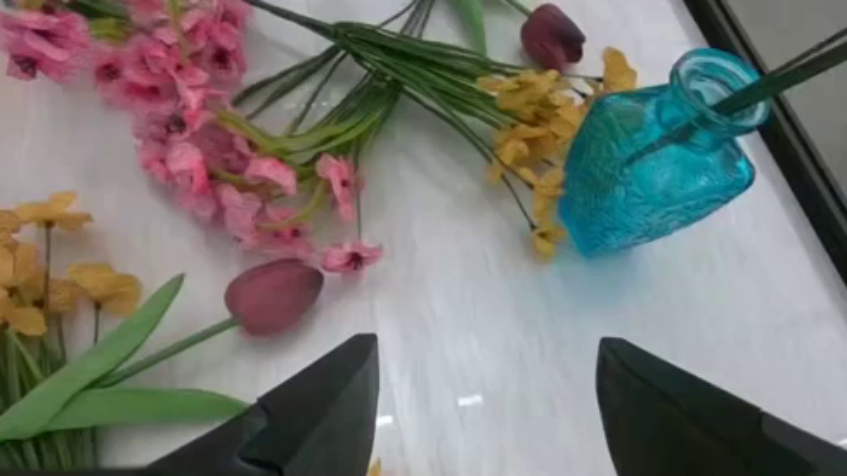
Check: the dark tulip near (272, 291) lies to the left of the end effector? Yes.
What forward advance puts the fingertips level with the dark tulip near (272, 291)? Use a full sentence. The gripper's remaining advance to be level with the dark tulip near (272, 291) is 14.1 cm.
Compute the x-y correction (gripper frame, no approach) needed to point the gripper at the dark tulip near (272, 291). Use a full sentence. Aligning the claw with the dark tulip near (272, 291) in gripper coordinates takes 8.8 cm to the left and 5.0 cm down.
